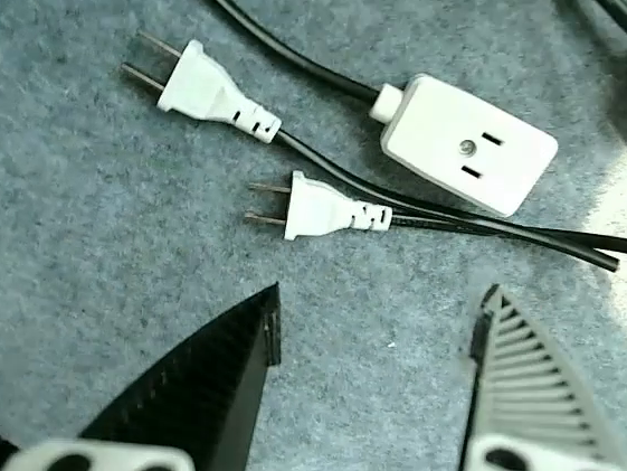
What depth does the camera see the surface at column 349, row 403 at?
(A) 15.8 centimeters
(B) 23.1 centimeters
(B) 23.1 centimeters
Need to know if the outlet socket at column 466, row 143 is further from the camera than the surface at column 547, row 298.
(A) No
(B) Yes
(A) No
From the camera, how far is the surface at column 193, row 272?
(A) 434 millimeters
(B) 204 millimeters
(B) 204 millimeters
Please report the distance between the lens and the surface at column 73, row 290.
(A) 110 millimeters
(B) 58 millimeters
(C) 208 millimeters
(C) 208 millimeters
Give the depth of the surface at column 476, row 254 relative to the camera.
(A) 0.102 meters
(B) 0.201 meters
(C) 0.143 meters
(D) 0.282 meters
(B) 0.201 meters
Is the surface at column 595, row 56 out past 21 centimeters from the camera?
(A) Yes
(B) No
(B) No
